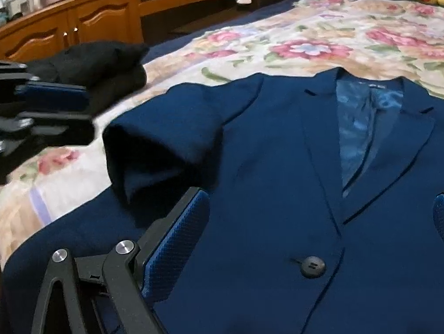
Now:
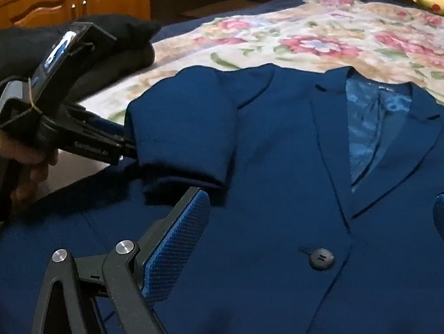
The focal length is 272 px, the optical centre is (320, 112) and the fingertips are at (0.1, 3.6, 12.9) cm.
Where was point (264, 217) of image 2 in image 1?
[254, 228]
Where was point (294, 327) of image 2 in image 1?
out of view
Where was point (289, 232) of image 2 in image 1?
[280, 242]
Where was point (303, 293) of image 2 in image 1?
[293, 301]
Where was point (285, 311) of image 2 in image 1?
[277, 319]
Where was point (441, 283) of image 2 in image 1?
[437, 283]
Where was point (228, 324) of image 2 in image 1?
out of view
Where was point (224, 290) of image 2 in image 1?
[216, 301]
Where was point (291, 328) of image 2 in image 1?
out of view
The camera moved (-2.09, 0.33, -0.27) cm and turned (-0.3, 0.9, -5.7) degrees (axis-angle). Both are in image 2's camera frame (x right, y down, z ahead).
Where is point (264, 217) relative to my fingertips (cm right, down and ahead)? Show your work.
In image 1: (254, 228)
Lens distortion: too large to triangulate
Depth by eye: about 21.4 cm
Right of the camera: about -4.7 cm
Down from the camera: about 8.8 cm
Offset = (right, down, depth) - fingertips = (-4.7, 8.8, 21.4) - (0.1, 3.6, 12.9) = (-4.8, 5.2, 8.5) cm
If I closed now, would that point be between the fingertips? no
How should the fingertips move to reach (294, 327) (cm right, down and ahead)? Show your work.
In image 1: out of view, so can't triangulate
Depth by eye: about 12.8 cm
Right of the camera: about -1.6 cm
Down from the camera: about 13.2 cm
Offset = (right, down, depth) - fingertips = (-1.6, 13.2, 12.8) - (0.1, 3.6, 12.9) = (-1.7, 9.6, -0.1) cm
If I closed now, would that point be between the fingertips? no
